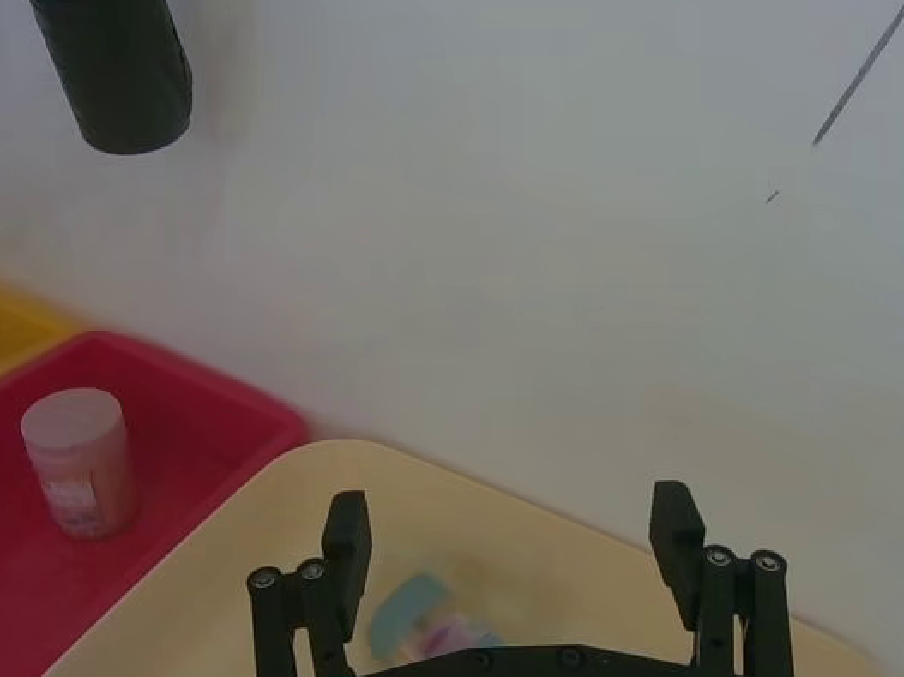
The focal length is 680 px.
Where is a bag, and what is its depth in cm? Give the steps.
Position in the image: (105, 35)
Endpoints: (52, 60), (171, 14)
Apparent span = √((171 - 52)² + (60 - 14)²) = 128 px
Real span ≈ 5.1 cm
Depth = focal length · real span / apparent span = 680 · 5.1 / 128 = 27.1 cm
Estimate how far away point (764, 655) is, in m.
0.126
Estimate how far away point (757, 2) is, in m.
0.225
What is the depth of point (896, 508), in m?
0.293
